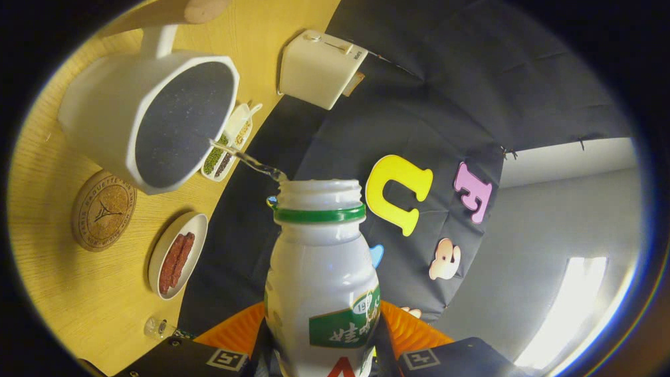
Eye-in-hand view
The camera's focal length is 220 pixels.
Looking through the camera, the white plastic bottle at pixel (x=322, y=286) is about eight centimetres away.
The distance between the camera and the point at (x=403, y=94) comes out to one hundred six centimetres.
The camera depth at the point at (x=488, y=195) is one hundred twenty-four centimetres.
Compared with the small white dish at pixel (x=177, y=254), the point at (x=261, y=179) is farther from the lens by forty-seven centimetres.
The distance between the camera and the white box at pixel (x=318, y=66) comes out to thirty-nine centimetres.
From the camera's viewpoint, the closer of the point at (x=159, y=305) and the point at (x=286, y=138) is the point at (x=159, y=305).
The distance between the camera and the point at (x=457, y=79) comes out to ninety centimetres.
